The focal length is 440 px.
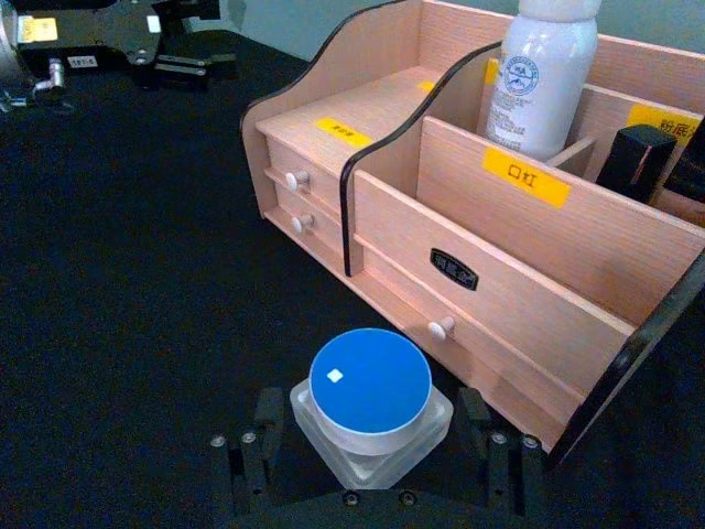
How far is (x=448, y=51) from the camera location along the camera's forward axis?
0.359 meters

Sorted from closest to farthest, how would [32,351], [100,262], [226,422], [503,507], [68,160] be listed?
[503,507] < [226,422] < [32,351] < [100,262] < [68,160]

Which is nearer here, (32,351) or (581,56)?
(581,56)

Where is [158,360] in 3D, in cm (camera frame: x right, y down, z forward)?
(-11.9, 6.0, 26.8)

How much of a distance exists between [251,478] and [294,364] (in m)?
0.140

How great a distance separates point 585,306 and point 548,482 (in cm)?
9.9

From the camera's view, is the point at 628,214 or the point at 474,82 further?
the point at 474,82

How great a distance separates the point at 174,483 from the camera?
21.4 cm

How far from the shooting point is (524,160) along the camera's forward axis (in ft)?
0.734

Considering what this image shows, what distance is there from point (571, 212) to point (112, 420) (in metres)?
0.269

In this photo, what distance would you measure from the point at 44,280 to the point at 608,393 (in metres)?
0.365

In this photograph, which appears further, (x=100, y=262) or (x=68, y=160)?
(x=68, y=160)

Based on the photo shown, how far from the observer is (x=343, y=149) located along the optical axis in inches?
11.14

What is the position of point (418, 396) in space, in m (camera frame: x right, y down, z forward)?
(0.029, 0.055, 0.182)

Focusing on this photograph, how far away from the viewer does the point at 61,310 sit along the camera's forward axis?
301 millimetres

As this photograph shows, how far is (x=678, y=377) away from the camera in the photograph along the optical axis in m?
0.244

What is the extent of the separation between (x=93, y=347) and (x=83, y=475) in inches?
3.31

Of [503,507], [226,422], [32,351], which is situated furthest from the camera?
[32,351]

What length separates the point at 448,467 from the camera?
215mm

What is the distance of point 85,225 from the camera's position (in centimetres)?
37.0

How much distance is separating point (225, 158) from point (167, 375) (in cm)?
25.7

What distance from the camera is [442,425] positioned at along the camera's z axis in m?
0.199

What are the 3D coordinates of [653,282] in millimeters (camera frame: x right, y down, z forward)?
(141, 8, 199)
